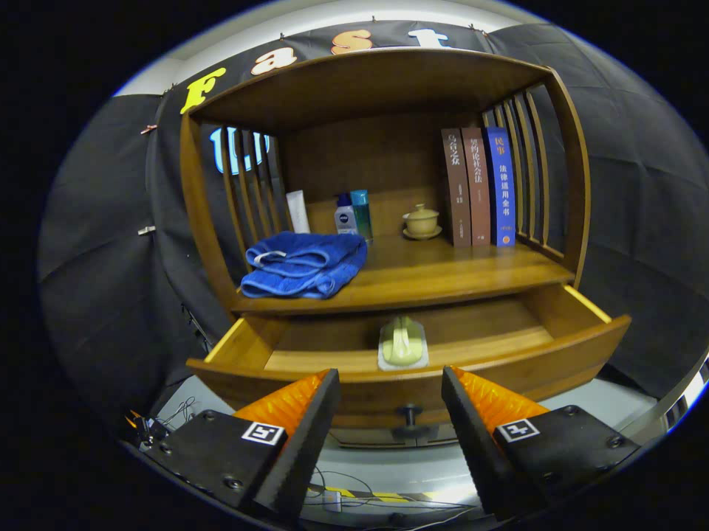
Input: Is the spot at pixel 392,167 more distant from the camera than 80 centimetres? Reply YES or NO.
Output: NO
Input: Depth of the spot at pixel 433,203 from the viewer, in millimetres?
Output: Roughly 568 millimetres.
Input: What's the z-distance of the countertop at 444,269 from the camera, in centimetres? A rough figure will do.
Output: That's 36 centimetres.
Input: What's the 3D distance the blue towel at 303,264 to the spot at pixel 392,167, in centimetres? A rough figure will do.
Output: That's roughly 37 centimetres.
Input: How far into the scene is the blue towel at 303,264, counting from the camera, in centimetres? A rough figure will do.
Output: Close to 37 centimetres.
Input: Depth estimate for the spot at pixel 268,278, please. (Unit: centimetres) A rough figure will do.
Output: The depth is 36 centimetres.
